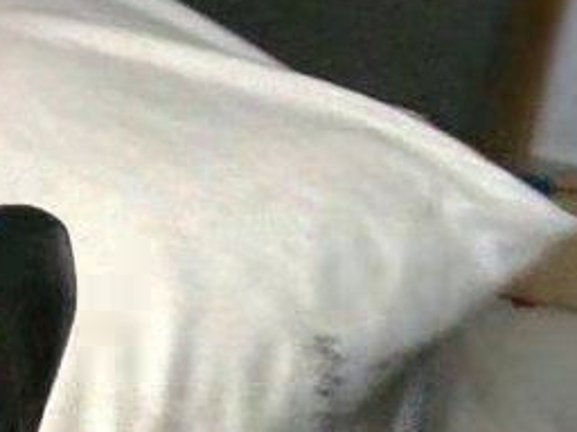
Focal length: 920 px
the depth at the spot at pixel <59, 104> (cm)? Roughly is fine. I'd say 56 centimetres.
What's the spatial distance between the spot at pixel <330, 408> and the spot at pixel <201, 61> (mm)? My estimate is 228 millimetres.
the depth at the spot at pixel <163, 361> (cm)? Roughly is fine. 46 centimetres, roughly.
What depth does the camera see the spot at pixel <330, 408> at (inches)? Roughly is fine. Looks like 20 inches.
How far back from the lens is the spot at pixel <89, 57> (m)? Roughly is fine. That's 0.58 metres.
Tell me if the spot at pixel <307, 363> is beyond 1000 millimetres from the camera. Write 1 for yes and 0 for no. 0
